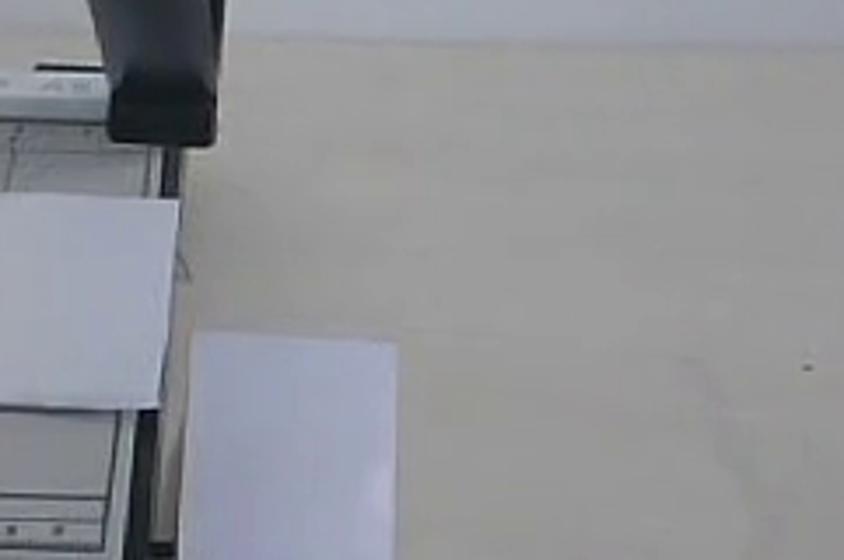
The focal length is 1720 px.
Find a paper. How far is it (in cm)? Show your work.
Location: (292, 418)
Opposite edges: (187, 452), (393, 463)
Span in pixels = √((393 - 187)² + (463 - 452)²) = 206 px
Physical span ≈ 5.4 cm
Depth = focal length × physical span / span in pixels = 1720 × 5.4 / 206 = 45.1 cm
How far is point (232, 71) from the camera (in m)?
0.642
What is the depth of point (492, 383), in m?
0.475
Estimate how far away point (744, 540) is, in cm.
41.9
